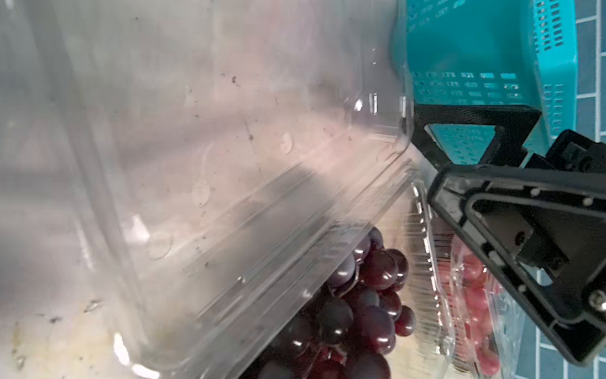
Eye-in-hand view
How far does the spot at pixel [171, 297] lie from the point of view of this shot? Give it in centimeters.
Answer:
It's 15.4 centimeters away.
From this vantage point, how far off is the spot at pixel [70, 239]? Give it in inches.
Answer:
It's about 5.0 inches away.
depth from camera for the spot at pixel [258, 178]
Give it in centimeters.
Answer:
I'd estimate 18.7 centimeters.
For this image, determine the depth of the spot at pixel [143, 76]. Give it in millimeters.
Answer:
The camera is 142 millimeters from the spot at pixel [143, 76].
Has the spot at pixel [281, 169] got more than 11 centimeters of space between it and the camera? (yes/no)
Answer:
Yes
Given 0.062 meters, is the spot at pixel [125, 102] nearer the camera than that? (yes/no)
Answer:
No
